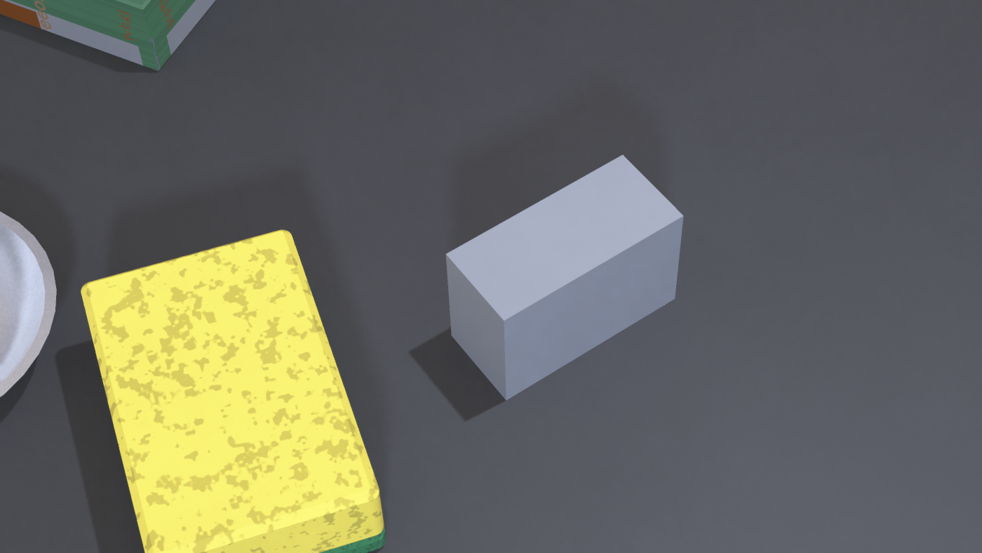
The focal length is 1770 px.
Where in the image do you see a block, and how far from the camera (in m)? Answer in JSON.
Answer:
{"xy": [564, 275], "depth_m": 0.441}

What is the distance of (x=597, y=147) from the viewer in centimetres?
51.4

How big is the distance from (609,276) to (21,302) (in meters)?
0.159

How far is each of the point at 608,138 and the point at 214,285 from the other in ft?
0.425

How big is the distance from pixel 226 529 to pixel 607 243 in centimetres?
11.9

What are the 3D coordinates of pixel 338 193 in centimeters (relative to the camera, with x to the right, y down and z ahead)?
(-4.4, -2.4, 50.6)

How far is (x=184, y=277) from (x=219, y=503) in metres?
0.068

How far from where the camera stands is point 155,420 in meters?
0.429

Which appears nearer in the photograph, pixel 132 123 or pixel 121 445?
pixel 121 445

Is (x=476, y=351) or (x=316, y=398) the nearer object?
(x=316, y=398)

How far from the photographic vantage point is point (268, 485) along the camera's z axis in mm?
417

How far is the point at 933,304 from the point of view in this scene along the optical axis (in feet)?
1.567

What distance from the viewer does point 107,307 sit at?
0.450m

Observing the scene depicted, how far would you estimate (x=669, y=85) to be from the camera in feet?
1.732

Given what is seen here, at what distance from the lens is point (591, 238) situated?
448 mm

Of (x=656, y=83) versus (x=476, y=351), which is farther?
(x=656, y=83)

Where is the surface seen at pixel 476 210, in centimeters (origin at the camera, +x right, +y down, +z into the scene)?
(-0.4, -1.9, 50.1)

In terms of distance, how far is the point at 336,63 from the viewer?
0.536m
